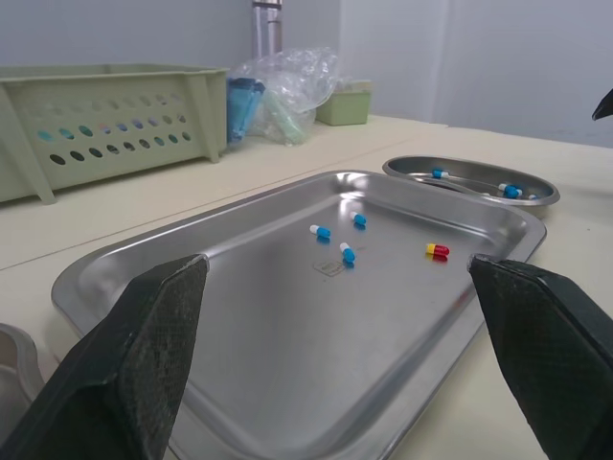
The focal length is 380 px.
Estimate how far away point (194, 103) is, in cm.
43.8
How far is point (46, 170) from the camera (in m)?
0.359
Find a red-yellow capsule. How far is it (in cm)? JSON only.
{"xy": [437, 249], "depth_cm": 28.2}
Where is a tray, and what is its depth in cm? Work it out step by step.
Location: (473, 177)
Endpoints: (398, 157), (556, 201)
Size in pixels = √((556 − 398)² + (201 − 157)²) = 164 px
Actual size ≈ 17.4 cm
Depth = focal length × actual size / size in pixels = 380 × 17.4 / 164 = 40.3 cm
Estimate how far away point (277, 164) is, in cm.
49.2
